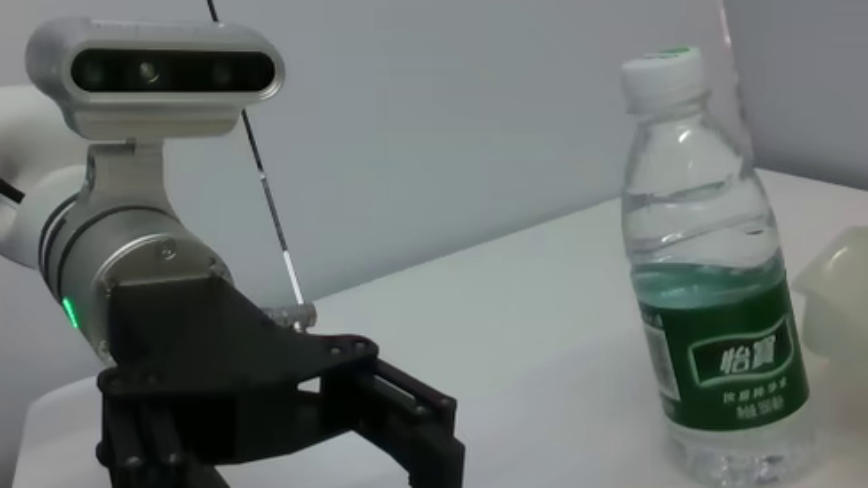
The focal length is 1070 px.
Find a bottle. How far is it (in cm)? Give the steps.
Position in the image: (698, 220)
Edges: (661, 51), (754, 485)
Size in the image = √((754 - 661)² + (485 - 51)²) = 444 px
Real size ≈ 17.9 cm
Distance = focal length × real size / size in the image = 1070 × 17.9 / 444 = 43.1 cm
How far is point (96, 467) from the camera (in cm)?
64.6
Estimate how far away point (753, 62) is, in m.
0.877
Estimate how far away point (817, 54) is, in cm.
79.0
